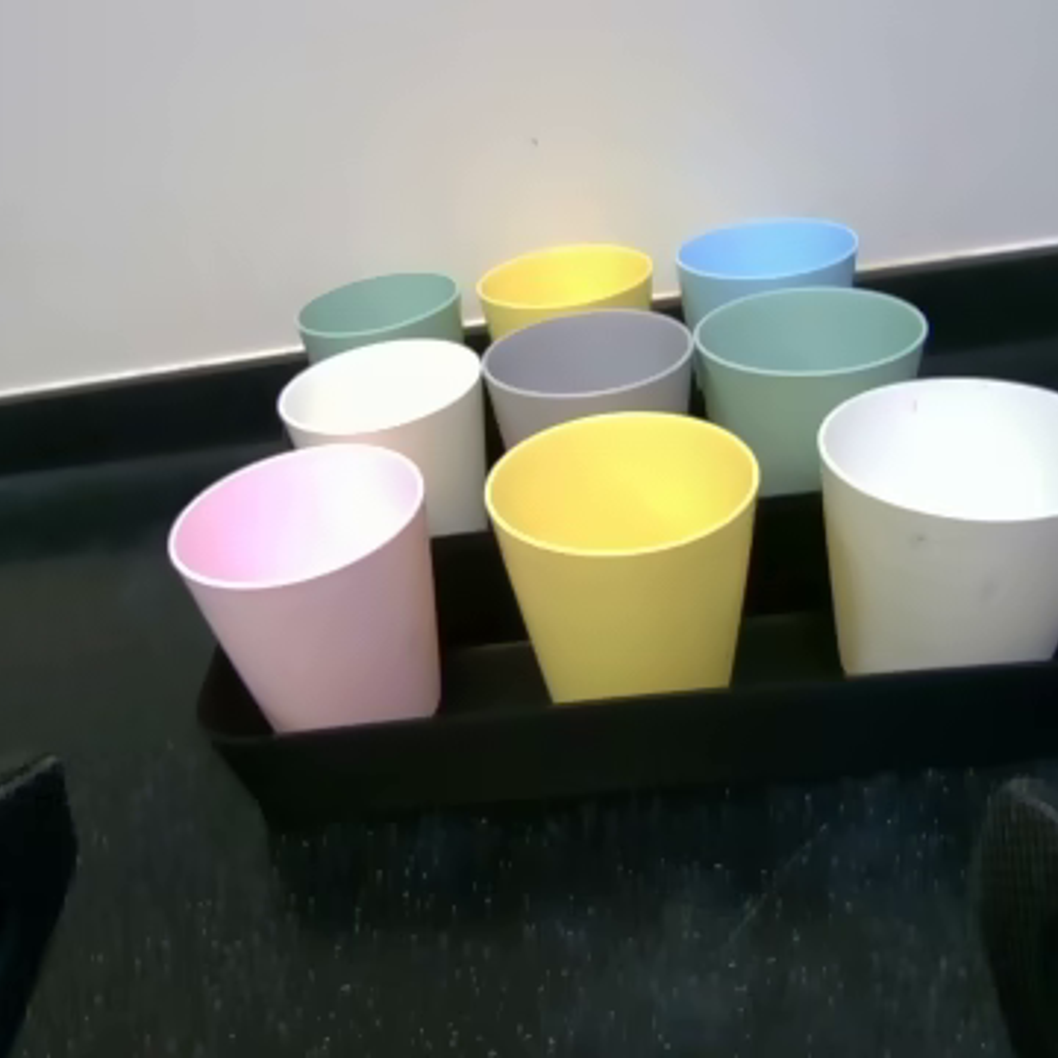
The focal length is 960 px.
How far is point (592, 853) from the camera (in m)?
0.274
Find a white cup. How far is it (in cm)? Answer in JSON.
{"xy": [974, 521], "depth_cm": 23.7}
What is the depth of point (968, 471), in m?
0.291
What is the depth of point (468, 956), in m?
0.253
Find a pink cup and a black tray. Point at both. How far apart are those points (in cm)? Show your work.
Pink cup: pixel (312, 583), depth ≈ 25.7 cm
Black tray: pixel (671, 745), depth ≈ 27.4 cm
Difference across the image ≈ 11.1 cm
Depth difference = 27.4 − 25.7 = 1.7 cm
Straight-line distance = √(difference across the image² + depth difference²) = √(11.1² + 1.7²) = 11.2 cm
